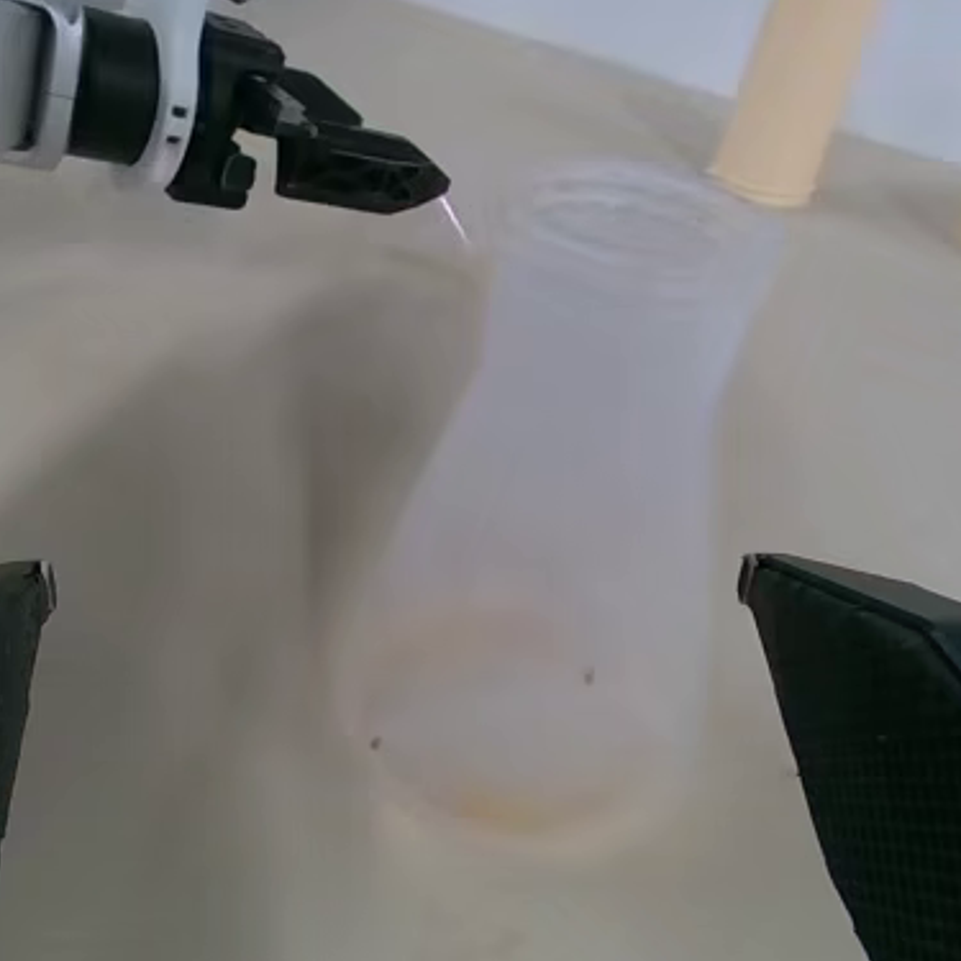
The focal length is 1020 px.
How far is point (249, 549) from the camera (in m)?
0.29
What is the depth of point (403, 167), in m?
0.37
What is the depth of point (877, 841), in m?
0.08
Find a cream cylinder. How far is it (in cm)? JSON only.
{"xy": [821, 11], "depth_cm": 52.3}
